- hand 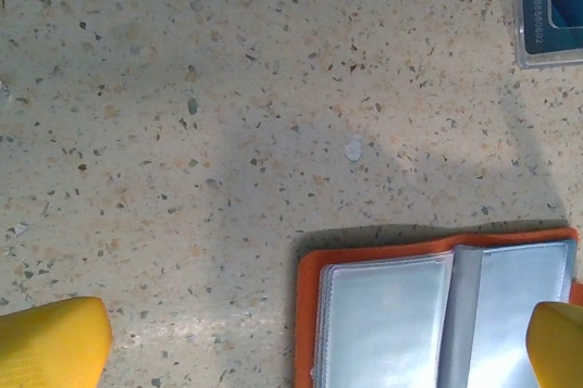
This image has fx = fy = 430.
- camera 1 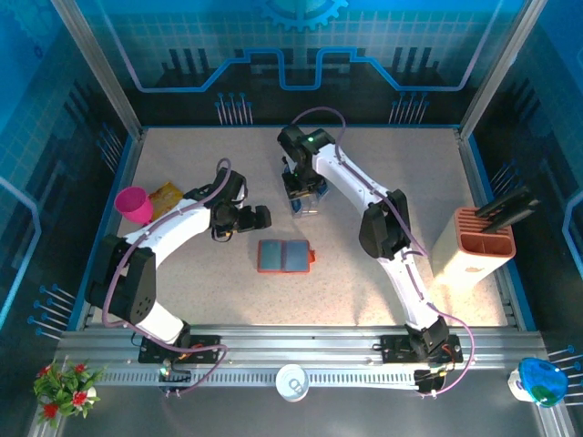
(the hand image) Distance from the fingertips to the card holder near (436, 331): 0.11 meters.
